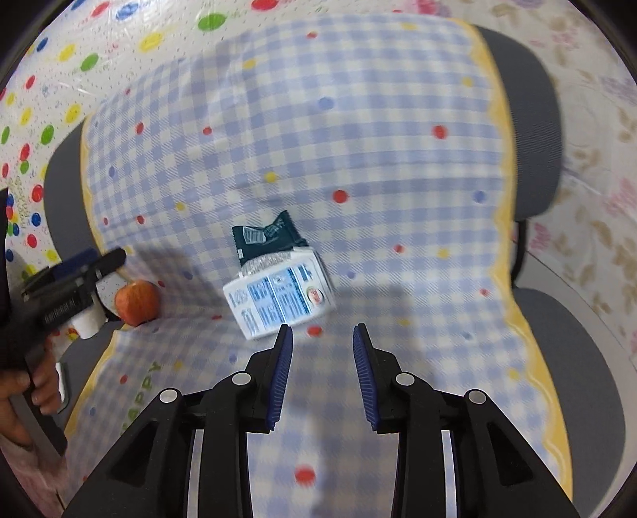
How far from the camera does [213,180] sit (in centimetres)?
23.8

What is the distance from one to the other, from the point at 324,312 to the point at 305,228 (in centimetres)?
9.6

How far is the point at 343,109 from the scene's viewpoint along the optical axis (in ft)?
0.669

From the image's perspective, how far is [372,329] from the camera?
9.94 inches

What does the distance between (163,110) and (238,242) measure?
189 millimetres

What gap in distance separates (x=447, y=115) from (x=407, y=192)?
10.0 cm

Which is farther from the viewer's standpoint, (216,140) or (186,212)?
(186,212)

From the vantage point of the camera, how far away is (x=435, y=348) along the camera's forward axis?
221 millimetres

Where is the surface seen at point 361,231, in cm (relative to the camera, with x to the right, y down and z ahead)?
(4.5, -4.5, 26.9)

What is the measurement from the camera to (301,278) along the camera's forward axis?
0.819 feet

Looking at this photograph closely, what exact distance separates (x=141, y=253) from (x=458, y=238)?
1.387ft

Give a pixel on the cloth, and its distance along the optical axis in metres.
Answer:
(398, 139), 0.212 metres

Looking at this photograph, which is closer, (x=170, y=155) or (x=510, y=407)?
(x=510, y=407)

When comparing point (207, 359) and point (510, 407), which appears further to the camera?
point (207, 359)

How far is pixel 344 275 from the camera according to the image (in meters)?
0.302

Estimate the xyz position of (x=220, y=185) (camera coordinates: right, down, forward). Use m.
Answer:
(-0.111, -0.094, 0.242)

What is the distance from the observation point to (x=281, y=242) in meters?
0.263

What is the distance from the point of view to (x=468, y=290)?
26.8cm
